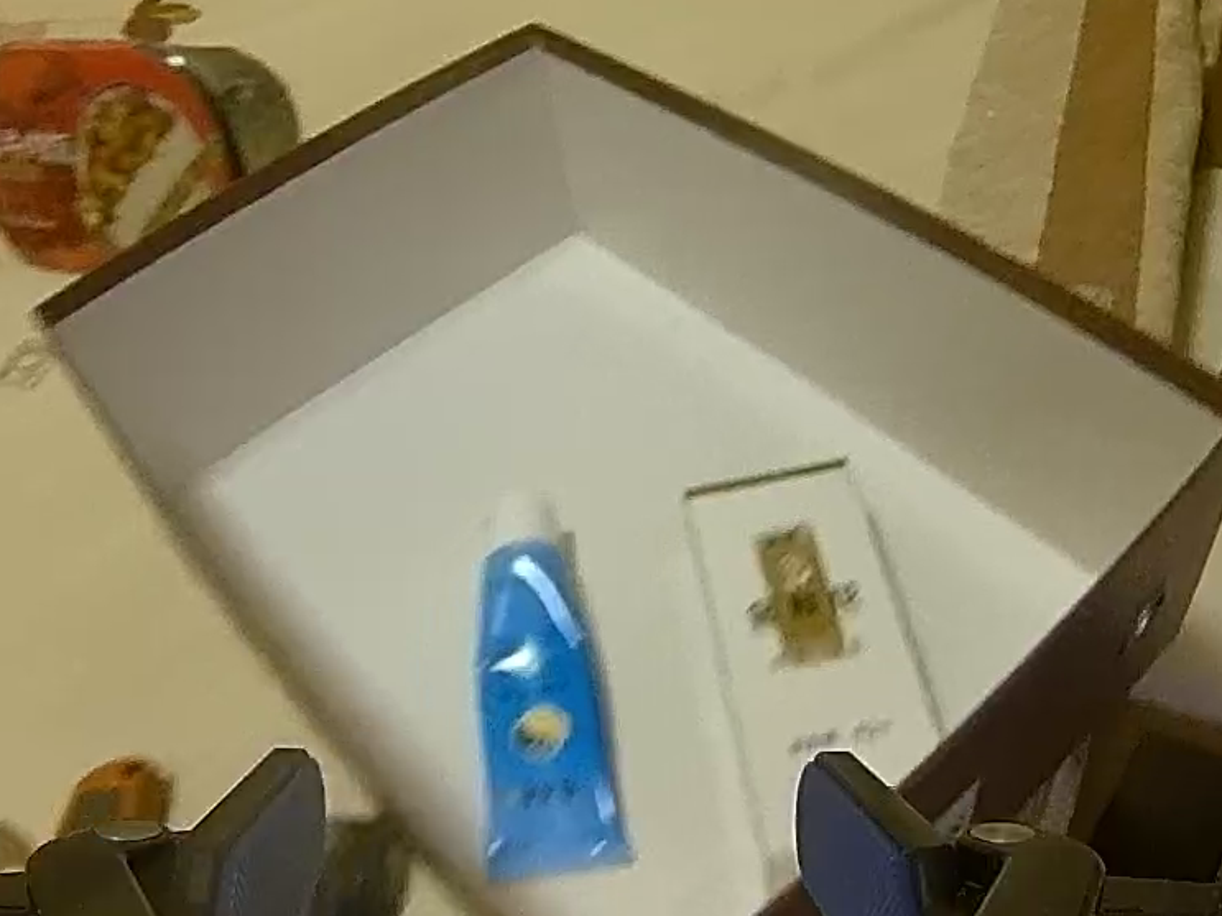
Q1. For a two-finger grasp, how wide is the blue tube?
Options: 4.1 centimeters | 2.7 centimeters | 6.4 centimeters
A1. 4.1 centimeters

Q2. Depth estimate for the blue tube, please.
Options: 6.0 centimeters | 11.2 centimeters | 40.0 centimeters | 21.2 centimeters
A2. 40.0 centimeters

